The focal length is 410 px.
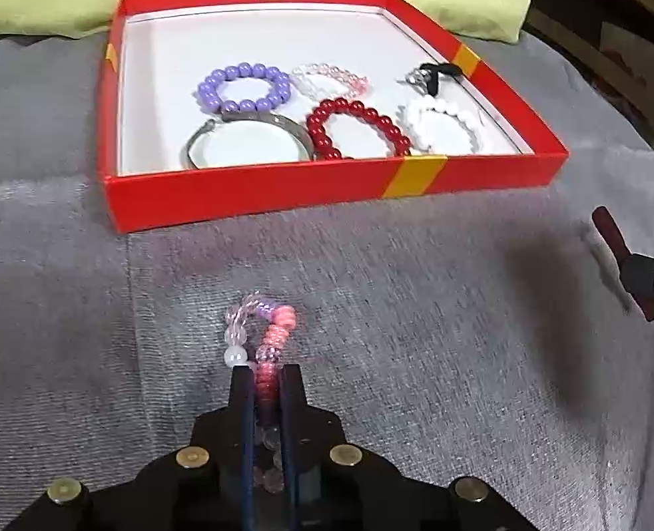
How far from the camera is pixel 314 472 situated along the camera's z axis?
73 millimetres

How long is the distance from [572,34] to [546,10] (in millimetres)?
144

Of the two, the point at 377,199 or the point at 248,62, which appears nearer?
the point at 377,199

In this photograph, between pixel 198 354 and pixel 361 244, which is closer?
pixel 198 354

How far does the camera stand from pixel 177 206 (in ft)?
0.52

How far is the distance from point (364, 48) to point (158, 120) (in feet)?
0.62

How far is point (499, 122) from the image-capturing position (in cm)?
27.8

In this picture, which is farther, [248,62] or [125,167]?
[248,62]

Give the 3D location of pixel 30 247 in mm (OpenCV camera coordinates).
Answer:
(-126, -9, 142)

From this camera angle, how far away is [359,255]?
0.574 feet

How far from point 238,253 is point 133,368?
6.2 cm

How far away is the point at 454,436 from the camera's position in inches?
5.31

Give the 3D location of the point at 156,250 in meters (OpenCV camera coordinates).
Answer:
(-0.069, -0.006, 0.156)

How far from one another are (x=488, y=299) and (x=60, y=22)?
1.265ft

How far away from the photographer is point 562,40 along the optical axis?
28.21 inches

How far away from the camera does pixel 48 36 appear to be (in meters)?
0.27

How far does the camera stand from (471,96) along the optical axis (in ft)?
0.97
